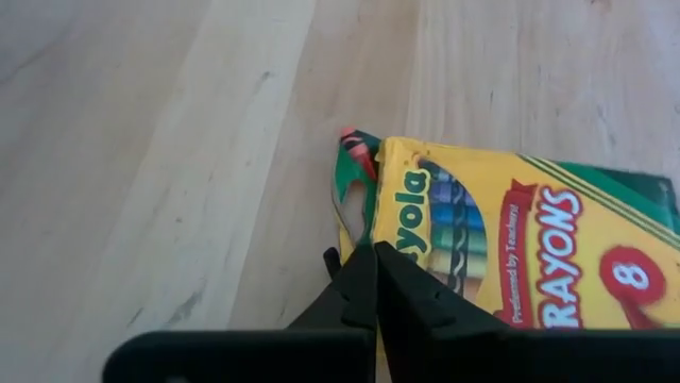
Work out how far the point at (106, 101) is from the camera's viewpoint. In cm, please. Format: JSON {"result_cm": 10.6}
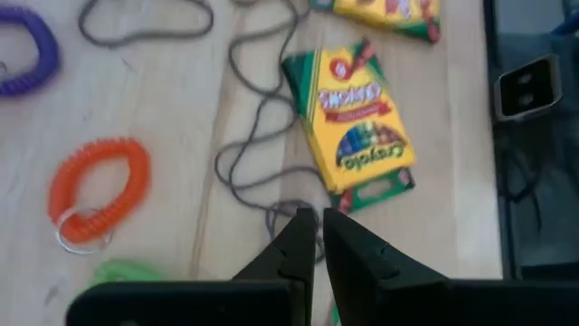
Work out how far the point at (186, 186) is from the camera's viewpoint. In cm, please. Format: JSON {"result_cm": 17.0}
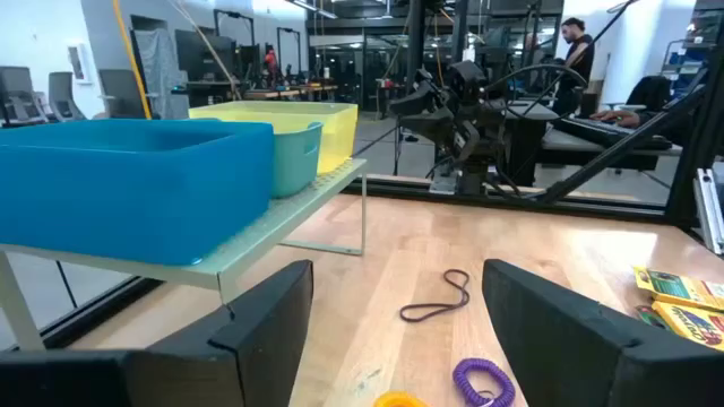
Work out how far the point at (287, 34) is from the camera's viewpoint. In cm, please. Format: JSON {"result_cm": 535.3}
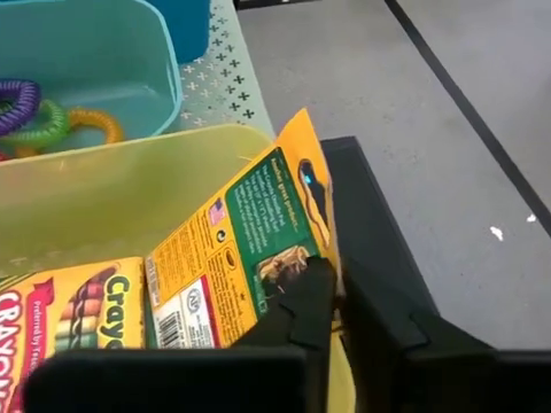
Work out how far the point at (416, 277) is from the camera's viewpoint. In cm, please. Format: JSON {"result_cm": 121.9}
